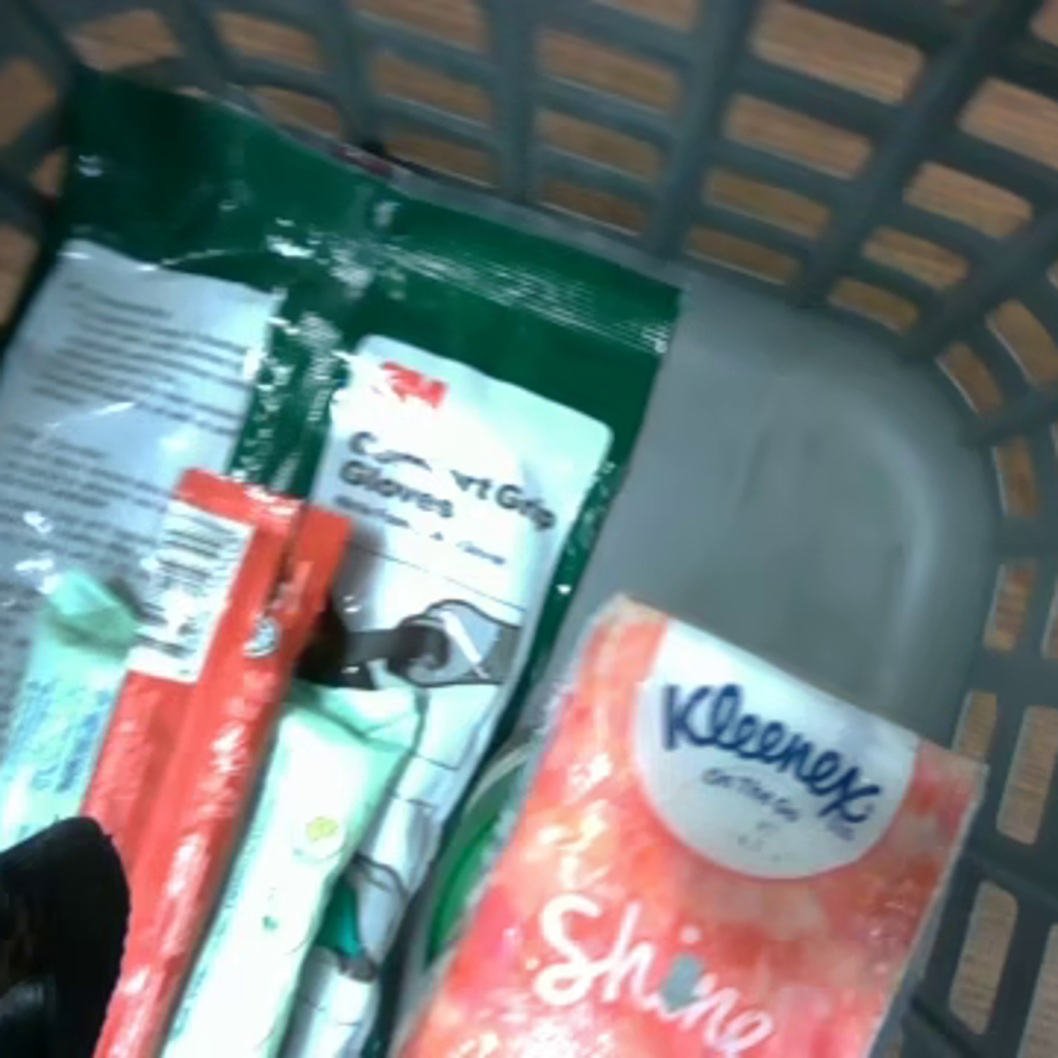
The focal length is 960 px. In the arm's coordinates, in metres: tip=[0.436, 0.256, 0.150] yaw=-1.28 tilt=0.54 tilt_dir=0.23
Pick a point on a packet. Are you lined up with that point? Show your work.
Packet: at (700, 924)
Going straight down, the gripper lands at: (609, 822)
Offset right in the image ≈ 0.012 m
Offset up in the image ≈ -0.012 m
Image right, in the arm's axes = (cos(yaw), sin(yaw)) = (cos(-1.28), sin(-1.28)) = (0.287, -0.958)
Image up, in the arm's axes = (-sin(yaw), cos(yaw)) = (0.958, 0.287)
Move = offset right × image right + offset up × image up = 0.012 × (0.287, -0.958) + (-0.012) × (0.958, 0.287) = (-0.008, -0.015) m
New position = tip + move = (0.436, 0.256) + (-0.008, -0.015) = (0.428, 0.241) m
Distance to move = √((-0.008)² + (-0.015)²) = 0.017 m
Lined up (within 0.02 m)? 0.017 < 0.02, so yes
